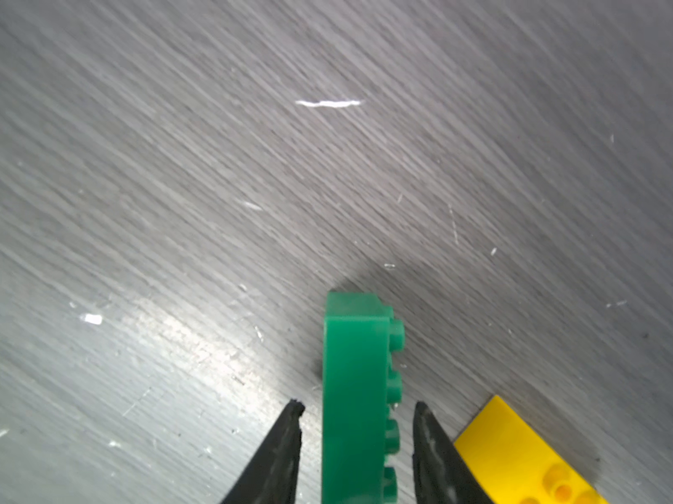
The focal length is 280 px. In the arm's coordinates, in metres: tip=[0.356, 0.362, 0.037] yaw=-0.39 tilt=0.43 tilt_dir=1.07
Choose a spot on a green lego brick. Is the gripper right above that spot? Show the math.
Green lego brick: at (363, 387)
Where the gripper would land: (364, 415)
Offset right in the image ≈ -0.002 m
Offset up in the image ≈ 0.019 m
Image right, in the arm's axes = (cos(yaw), sin(yaw)) = (cos(-0.39), sin(-0.39)) = (0.925, -0.380)
Image up, in the arm's axes = (-sin(yaw), cos(yaw)) = (0.380, 0.925)
Move = offset right · image right + offset up · image up = -0.002 · (0.925, -0.380) + 0.019 · (0.380, 0.925) = (0.005, 0.018) m
New position = tip + move = (0.356, 0.362) + (0.005, 0.018) = (0.361, 0.380) m
Length of the move = √(0.005² + 0.018²) = 0.019 m
Lined up (within 0.02 m)? 0.019 < 0.02, so yes
